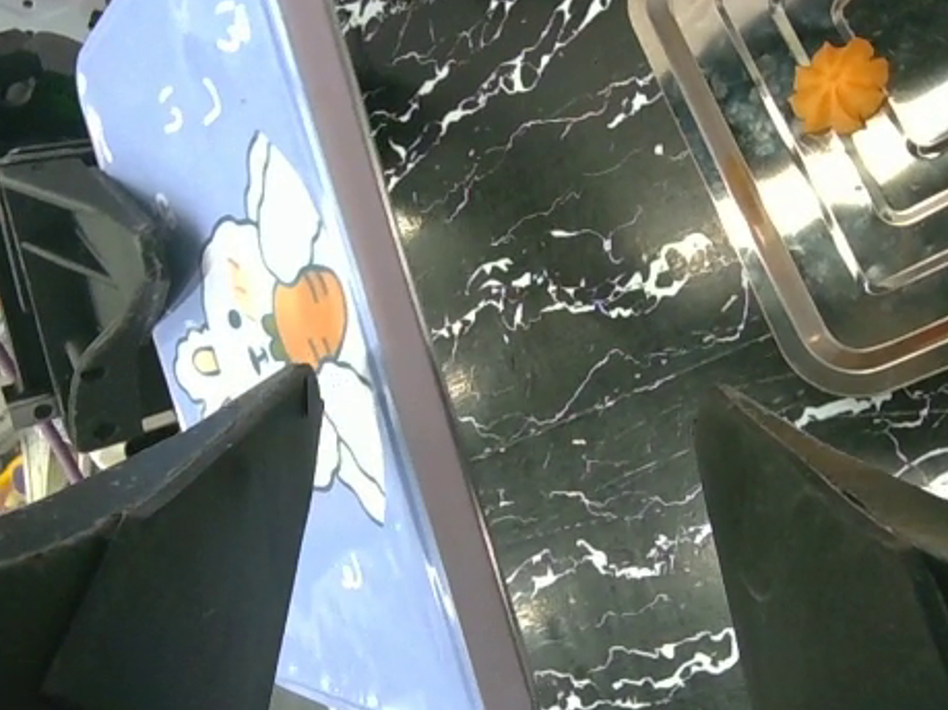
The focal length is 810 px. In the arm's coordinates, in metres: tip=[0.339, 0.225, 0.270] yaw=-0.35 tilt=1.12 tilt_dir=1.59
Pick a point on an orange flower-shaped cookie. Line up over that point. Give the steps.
Orange flower-shaped cookie: at (841, 85)
Going straight down, the gripper lands at: (855, 398)
Error right in the image ≈ 0.005 m
Error up in the image ≈ 0.138 m
Image right, in the arm's axes = (cos(yaw), sin(yaw)) = (cos(-0.35), sin(-0.35)) = (0.939, -0.343)
Image up, in the arm's axes = (-sin(yaw), cos(yaw)) = (0.343, 0.939)
Move = error right × image right + error up × image up = 0.005 × (0.939, -0.343) + 0.138 × (0.343, 0.939) = (0.052, 0.128) m
New position = tip + move = (0.339, 0.225) + (0.052, 0.128) = (0.391, 0.353) m
Distance to move = √(0.052² + 0.128²) = 0.138 m
Lined up to begin with (within 0.02 m)? 0.138 ≥ 0.02, so no
